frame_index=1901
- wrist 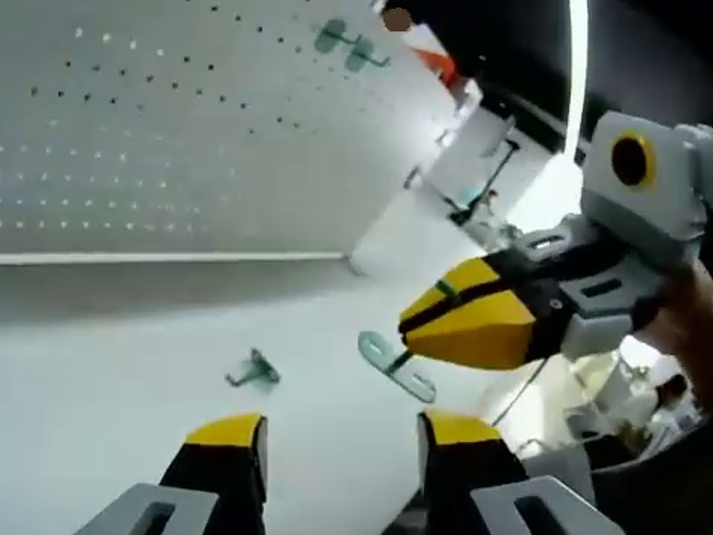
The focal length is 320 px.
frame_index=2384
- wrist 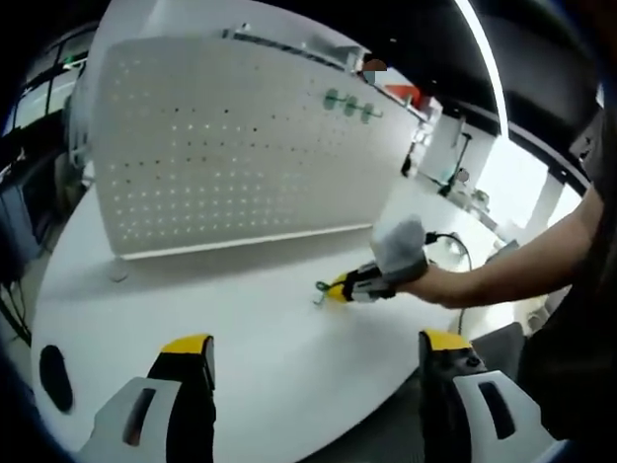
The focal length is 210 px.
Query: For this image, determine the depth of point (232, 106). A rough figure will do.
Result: ~260 mm
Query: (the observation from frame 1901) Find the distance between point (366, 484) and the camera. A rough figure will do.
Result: ~264 mm
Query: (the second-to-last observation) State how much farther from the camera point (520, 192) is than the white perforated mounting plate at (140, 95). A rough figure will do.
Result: ~4625 mm
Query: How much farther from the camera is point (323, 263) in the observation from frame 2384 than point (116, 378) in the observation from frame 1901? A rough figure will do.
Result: 245 mm
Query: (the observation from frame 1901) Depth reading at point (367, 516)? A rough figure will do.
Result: ~233 mm
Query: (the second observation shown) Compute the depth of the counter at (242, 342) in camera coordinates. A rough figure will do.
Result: ~250 mm
